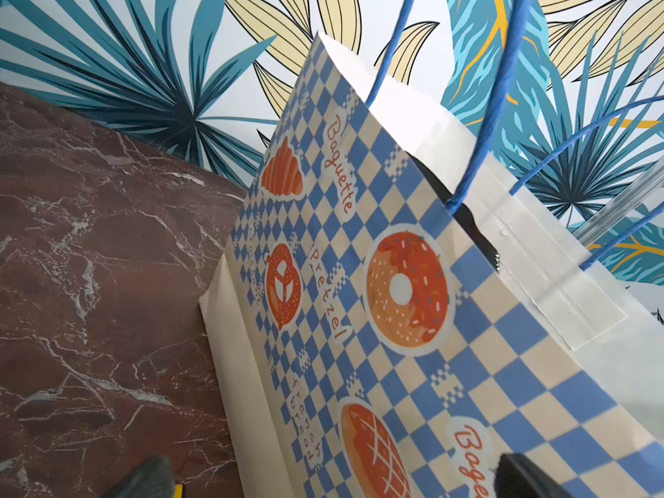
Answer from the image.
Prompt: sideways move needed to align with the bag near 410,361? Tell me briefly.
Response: 3.2 cm right, approximately.

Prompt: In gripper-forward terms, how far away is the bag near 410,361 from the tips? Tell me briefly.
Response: About 4.8 cm, forward only.

